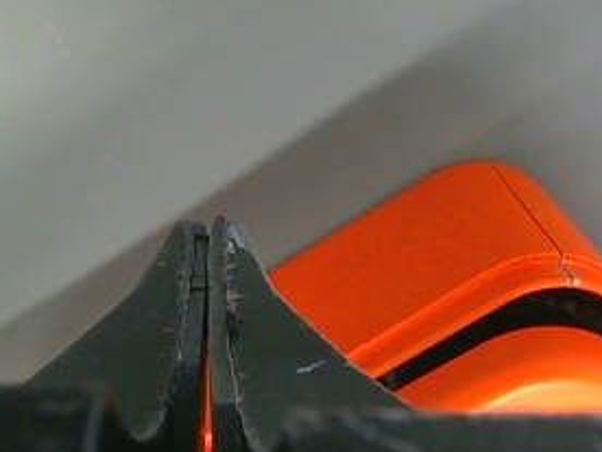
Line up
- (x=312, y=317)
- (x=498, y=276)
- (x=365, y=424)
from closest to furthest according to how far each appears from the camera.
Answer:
(x=365, y=424)
(x=498, y=276)
(x=312, y=317)

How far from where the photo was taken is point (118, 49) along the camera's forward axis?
20.5 cm

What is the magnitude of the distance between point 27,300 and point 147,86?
0.071m

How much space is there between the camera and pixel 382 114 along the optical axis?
21.8 cm

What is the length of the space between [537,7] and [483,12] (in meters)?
0.013

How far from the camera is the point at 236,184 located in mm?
223

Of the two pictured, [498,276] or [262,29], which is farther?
[262,29]

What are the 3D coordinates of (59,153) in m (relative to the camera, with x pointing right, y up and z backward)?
(-0.062, 0.018, -0.215)

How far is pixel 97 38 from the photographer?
203mm

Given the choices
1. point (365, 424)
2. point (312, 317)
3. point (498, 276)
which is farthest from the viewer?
point (312, 317)

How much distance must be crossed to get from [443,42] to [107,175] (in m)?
0.092

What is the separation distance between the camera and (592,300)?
182 mm

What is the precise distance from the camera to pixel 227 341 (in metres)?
0.093

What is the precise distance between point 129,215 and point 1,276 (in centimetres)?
4.1

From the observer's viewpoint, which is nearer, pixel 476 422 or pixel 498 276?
pixel 476 422

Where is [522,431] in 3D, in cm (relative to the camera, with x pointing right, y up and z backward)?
(0.9, -0.8, -3.5)

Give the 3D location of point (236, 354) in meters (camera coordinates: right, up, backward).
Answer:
(-0.007, -0.013, -0.090)

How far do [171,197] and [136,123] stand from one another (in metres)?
0.022

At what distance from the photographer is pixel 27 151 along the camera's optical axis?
0.214m

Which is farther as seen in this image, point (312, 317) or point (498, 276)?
point (312, 317)

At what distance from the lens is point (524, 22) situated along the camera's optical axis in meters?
0.211

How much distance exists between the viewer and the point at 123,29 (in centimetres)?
20.3

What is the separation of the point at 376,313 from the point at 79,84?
91 millimetres
